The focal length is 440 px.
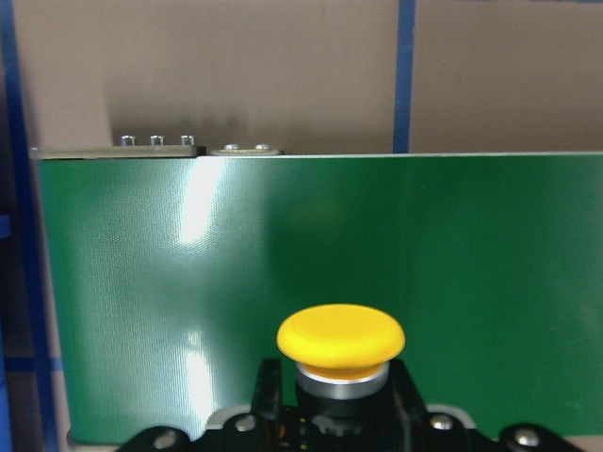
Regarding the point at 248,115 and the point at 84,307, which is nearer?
the point at 84,307

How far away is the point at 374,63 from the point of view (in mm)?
265

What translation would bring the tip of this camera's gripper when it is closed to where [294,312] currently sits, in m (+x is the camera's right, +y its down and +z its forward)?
(-0.017, -0.015, 0.060)

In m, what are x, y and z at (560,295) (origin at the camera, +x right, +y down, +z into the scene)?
(0.129, 0.034, 0.219)

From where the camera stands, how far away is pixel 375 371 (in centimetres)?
13.9

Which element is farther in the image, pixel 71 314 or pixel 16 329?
pixel 16 329

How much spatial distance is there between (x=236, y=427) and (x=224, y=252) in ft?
0.372

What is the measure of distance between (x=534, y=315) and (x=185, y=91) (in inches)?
9.19

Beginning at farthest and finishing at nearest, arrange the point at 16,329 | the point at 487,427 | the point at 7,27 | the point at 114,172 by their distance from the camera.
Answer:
the point at 16,329, the point at 7,27, the point at 487,427, the point at 114,172

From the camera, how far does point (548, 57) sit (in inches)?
10.48

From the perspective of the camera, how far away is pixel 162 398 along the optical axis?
228mm

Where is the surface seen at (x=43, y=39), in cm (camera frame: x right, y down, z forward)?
(-15.6, -11.4, 26.2)

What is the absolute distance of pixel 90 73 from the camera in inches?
10.45

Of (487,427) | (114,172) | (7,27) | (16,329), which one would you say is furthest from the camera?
(16,329)

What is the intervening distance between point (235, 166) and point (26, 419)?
254mm

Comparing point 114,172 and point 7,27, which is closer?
point 114,172

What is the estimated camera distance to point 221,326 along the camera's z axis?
0.221 m

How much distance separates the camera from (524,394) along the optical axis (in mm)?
227

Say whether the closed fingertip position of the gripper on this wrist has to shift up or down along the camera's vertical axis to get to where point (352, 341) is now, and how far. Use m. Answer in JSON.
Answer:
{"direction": "up", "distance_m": 0.021}

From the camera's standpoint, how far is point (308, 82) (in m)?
0.267

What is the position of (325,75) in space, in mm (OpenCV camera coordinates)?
(13, -93, 267)

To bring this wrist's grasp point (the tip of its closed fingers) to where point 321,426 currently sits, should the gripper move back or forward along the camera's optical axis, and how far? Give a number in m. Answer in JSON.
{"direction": "back", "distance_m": 0.021}

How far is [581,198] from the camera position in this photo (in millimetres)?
211

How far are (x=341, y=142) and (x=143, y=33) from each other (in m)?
0.136

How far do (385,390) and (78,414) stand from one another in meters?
0.177

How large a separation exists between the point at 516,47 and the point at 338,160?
0.487 ft

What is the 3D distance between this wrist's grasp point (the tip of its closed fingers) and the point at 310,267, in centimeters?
6.8
